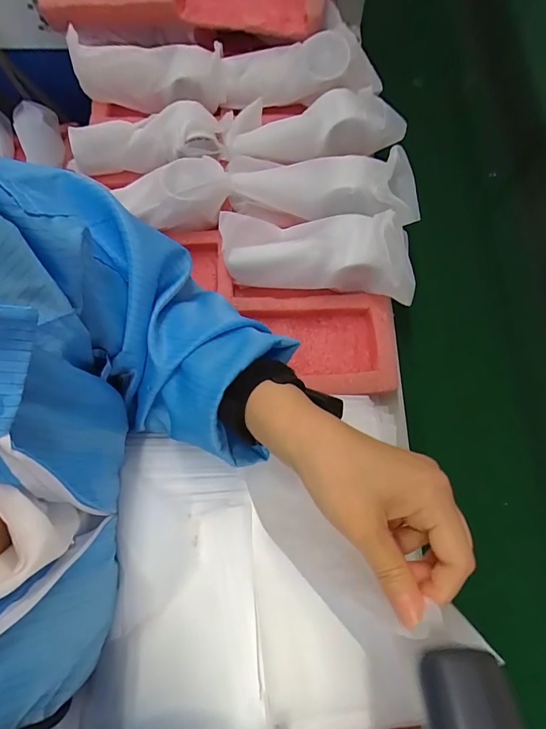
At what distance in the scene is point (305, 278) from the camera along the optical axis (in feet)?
1.285

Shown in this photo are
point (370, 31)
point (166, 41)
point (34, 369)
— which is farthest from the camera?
point (370, 31)

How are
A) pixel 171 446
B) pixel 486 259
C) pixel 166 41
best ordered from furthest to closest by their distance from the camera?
pixel 486 259 > pixel 166 41 > pixel 171 446

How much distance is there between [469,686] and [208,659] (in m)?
0.194

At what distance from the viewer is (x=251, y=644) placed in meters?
0.302

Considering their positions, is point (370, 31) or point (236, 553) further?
point (370, 31)

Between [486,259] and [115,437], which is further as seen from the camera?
[486,259]

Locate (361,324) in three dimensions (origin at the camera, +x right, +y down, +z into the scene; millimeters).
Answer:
(91, -41, 411)

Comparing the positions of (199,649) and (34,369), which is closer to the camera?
(34,369)

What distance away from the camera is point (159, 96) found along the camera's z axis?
1.416 ft

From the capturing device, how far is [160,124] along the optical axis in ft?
1.320

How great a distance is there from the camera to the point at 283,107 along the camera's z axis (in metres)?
0.449

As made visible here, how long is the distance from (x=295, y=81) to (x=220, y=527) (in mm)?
454

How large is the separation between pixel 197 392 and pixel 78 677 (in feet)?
0.655

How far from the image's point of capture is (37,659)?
0.210 m

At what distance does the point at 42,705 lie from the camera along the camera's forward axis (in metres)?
0.223

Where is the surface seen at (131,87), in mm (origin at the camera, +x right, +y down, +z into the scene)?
(-151, -295, 426)

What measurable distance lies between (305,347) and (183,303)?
0.135 metres

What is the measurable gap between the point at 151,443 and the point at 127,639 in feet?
0.495

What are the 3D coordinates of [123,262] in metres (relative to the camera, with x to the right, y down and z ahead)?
(-0.120, -0.081, 0.320)

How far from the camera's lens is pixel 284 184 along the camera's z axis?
1.343ft

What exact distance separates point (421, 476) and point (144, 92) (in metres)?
0.470

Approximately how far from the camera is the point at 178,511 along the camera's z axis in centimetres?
33.9
